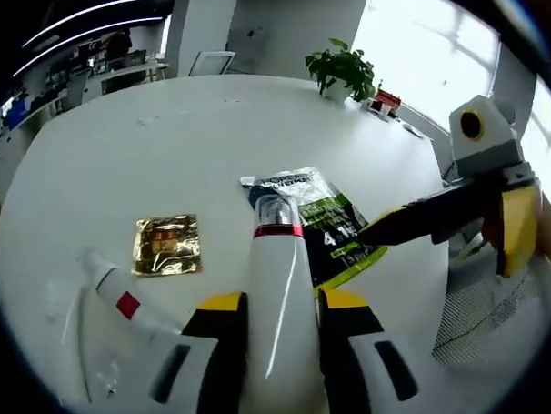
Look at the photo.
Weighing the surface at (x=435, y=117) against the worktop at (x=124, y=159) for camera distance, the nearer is the worktop at (x=124, y=159).
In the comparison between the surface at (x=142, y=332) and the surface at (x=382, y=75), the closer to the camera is the surface at (x=142, y=332).
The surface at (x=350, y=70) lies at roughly 0.662 meters from the camera.
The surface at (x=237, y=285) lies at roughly 0.141 meters from the camera.
